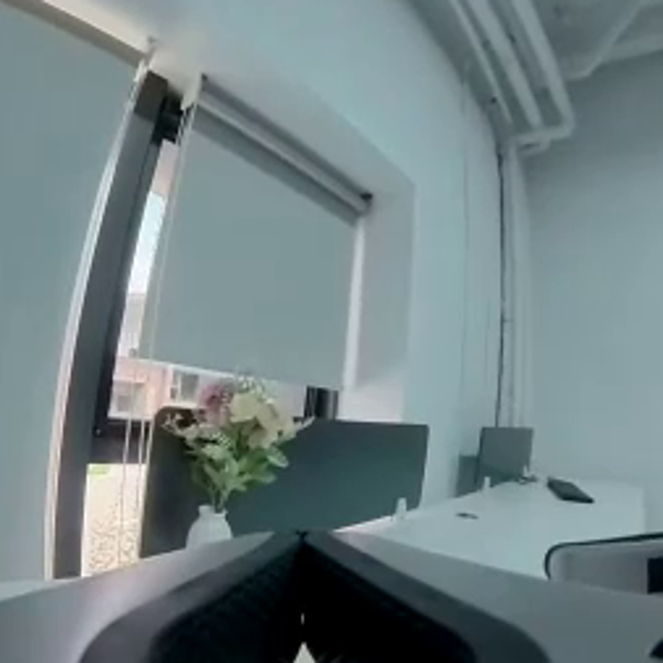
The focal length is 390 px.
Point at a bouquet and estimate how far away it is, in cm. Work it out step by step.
Position in the image: (234, 433)
Edge pixels: (192, 464), (278, 410)
Size in pixels = √((278 − 192)² + (464 − 410)²) = 102 px
Physical size ≈ 13.3 cm
Distance from the camera = focal length × physical size ÷ size in pixels = 390 × 13.3 ÷ 102 = 50.9 cm
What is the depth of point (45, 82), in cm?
55.8
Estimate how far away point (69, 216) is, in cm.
60.6
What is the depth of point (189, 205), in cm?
82.2
